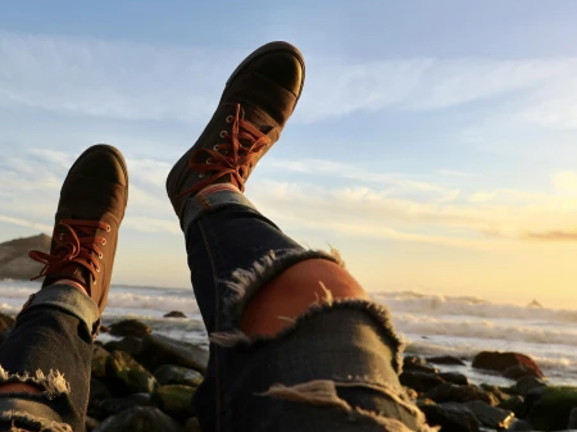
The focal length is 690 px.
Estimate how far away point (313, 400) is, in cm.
61.7
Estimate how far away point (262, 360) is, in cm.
66.9
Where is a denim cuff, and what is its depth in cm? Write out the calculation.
Location: (213, 204)
Opposite edges: (182, 216), (242, 194)
Span in pixels = sqrt((242 - 182)^2 + (216 - 194)^2) = 64 px
Real span ≈ 9.5 cm
Distance from the camera = focal length * real span / span in pixels = 690 * 9.5 / 64 = 102.4 cm
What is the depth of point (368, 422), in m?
0.614
